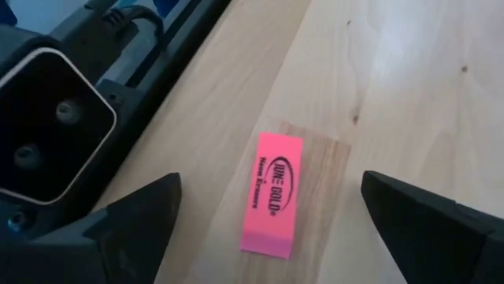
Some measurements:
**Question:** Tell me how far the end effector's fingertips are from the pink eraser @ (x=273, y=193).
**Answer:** 0.6 centimetres

